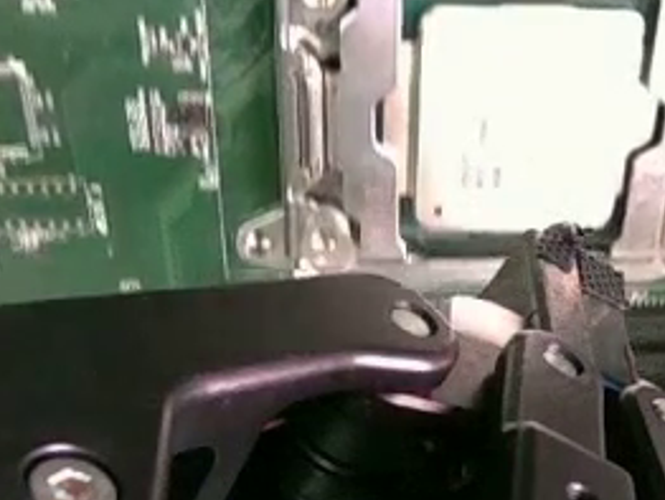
what depth is pixel (519, 69) at
Tell me briefly.

I'd say 0.172 m.

Compute the depth of pixel (473, 49) in camera coordinates. Tell me briefly.

The camera is 0.171 m from pixel (473, 49).

Which lies at the greater depth: pixel (501, 173) or pixel (290, 404)? Tell me briefly.

pixel (501, 173)

